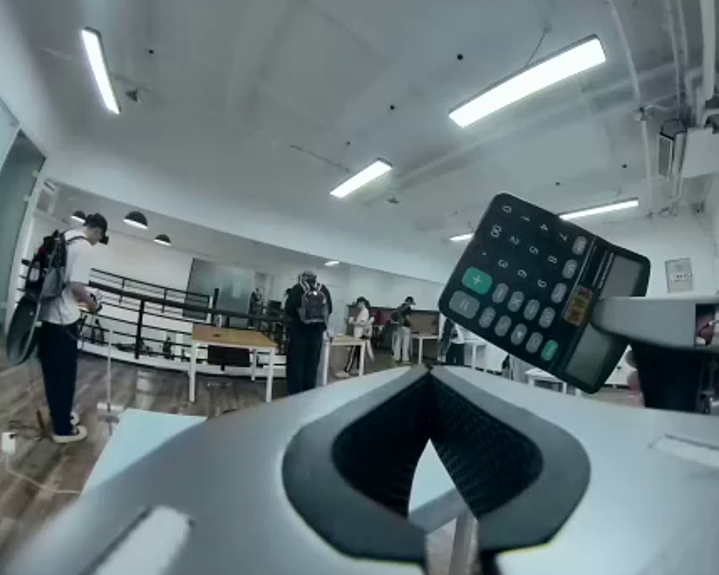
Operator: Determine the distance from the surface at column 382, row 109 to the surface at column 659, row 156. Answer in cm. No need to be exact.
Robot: 322 cm.
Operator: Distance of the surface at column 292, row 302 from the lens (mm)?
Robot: 3279 mm.
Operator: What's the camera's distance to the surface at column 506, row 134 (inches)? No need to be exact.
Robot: 90 in.
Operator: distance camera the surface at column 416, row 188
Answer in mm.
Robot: 4018 mm.
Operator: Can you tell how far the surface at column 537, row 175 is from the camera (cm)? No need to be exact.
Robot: 277 cm.
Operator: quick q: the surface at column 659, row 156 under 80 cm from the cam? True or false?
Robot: False.
